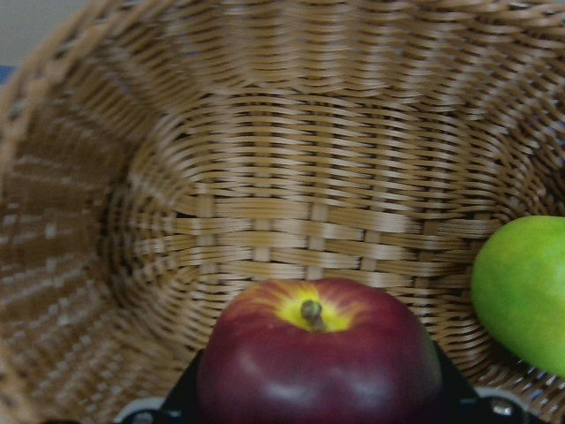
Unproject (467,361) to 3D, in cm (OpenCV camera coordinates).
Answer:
(11.0, 9.0, 24.6)

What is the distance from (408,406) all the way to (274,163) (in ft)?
0.472

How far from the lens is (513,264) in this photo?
0.659 ft

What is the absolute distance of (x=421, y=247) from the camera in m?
0.237

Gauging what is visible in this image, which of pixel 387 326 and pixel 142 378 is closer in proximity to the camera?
pixel 387 326

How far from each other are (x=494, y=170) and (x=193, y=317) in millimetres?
193

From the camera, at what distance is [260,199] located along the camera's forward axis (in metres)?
0.225

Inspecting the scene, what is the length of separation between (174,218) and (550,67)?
0.208 meters

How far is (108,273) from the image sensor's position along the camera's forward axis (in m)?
0.221

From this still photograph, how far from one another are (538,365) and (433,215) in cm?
9.1

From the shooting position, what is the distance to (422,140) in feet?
0.777

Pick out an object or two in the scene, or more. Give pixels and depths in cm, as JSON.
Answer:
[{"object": "basket floor", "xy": [265, 177], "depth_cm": 22.6}, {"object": "dark maroon apple", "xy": [319, 362], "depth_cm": 11.1}]

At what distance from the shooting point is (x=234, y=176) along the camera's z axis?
0.224 meters

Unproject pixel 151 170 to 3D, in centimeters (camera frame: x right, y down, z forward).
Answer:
(-7.2, -2.3, 22.1)

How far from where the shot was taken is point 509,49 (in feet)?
0.648

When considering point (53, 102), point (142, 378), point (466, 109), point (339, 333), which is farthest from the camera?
point (466, 109)

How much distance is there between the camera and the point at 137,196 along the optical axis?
222 millimetres
